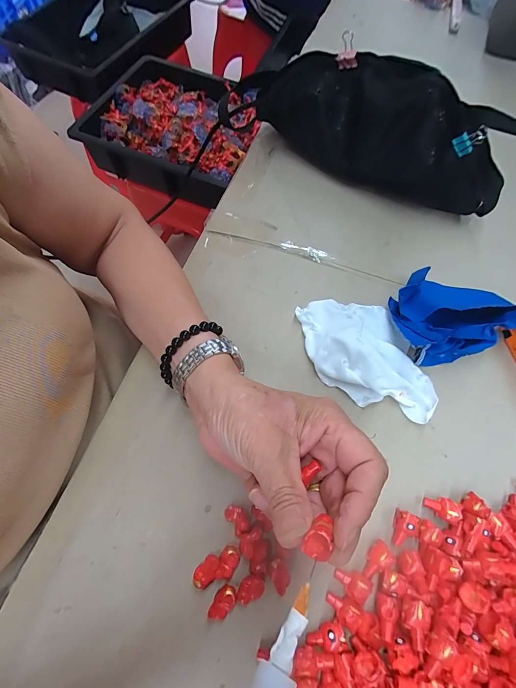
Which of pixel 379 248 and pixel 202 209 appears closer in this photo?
pixel 379 248

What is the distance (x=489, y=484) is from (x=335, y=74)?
41.1cm

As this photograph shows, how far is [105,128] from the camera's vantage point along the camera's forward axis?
2.263 ft

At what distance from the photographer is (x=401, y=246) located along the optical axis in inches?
14.33

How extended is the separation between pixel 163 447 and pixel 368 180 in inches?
14.30

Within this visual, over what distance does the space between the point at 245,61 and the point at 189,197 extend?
0.76 m

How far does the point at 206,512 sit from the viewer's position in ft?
0.83

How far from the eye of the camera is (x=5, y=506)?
21.0 centimetres

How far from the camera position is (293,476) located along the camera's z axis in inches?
7.07

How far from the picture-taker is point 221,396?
0.21 meters

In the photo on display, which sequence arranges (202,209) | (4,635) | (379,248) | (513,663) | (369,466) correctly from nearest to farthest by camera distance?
(369,466)
(513,663)
(4,635)
(379,248)
(202,209)

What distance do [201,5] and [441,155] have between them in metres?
1.14

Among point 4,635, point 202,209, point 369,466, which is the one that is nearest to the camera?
point 369,466

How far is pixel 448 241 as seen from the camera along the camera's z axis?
37.0 cm

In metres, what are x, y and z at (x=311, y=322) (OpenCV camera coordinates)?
(0.050, -0.020, 0.306)

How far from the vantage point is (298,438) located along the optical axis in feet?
0.63

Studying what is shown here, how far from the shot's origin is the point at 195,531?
24.8cm

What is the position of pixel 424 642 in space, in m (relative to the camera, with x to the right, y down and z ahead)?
(0.104, 0.186, 0.204)

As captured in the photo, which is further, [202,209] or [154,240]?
[202,209]

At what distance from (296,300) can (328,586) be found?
0.24m

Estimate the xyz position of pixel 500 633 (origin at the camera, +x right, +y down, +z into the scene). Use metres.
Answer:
(0.151, 0.180, 0.204)

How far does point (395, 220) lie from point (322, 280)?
0.428 feet

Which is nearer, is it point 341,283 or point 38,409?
point 38,409
